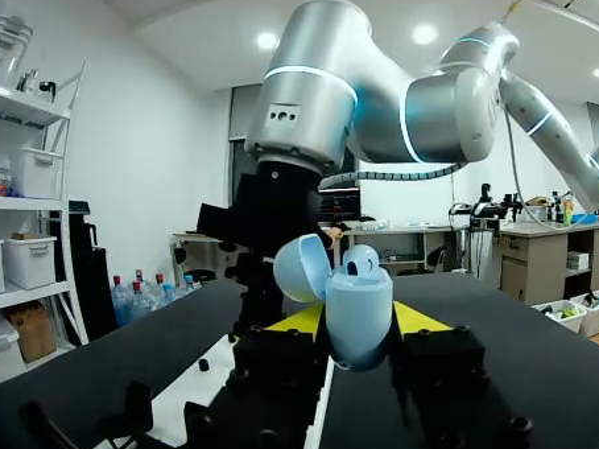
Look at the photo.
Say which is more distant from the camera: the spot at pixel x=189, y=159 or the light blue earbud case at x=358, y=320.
The spot at pixel x=189, y=159

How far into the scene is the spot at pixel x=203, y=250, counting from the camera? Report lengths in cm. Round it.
309 cm

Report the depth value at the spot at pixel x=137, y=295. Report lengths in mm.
1587 mm

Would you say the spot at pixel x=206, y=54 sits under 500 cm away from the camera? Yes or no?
Yes

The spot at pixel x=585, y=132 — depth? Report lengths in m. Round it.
2.08 m

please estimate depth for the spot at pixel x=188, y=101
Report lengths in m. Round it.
2.76 m

